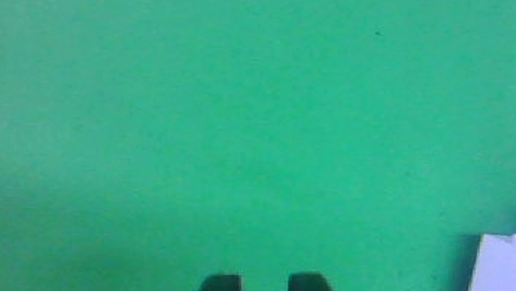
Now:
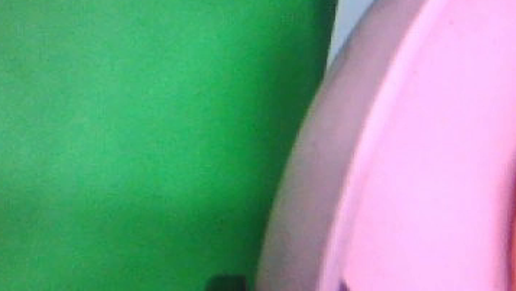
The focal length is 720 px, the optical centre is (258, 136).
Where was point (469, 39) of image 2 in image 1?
out of view
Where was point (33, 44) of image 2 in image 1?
out of view
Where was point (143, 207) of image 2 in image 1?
out of view
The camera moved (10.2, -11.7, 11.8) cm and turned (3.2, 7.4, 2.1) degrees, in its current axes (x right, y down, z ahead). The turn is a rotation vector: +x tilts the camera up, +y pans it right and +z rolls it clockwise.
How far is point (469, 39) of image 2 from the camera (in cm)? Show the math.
Match in image 1: out of view, so can't triangulate
Estimated depth ≈ 14.0 cm
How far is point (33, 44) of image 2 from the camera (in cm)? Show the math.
Match in image 1: out of view, so can't triangulate
Estimated depth ≈ 16.7 cm
